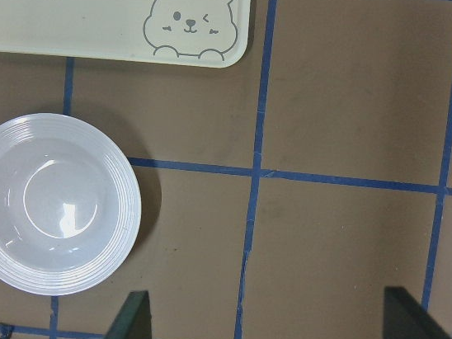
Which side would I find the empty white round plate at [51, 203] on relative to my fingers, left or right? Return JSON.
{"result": "left"}

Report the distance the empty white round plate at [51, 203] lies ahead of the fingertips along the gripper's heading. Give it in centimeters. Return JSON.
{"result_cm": 32.7}

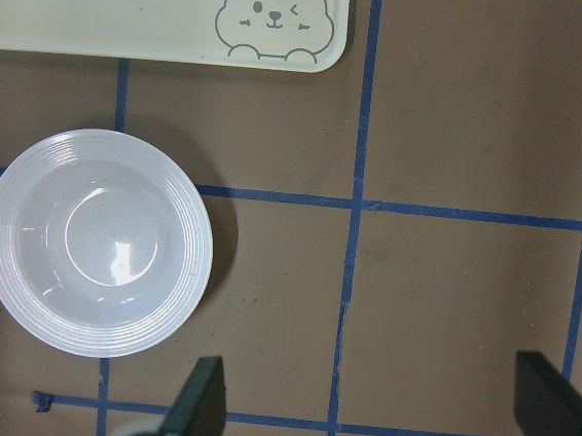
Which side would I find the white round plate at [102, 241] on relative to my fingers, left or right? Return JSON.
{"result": "left"}

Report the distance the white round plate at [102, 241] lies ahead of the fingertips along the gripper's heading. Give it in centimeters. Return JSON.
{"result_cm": 32.6}

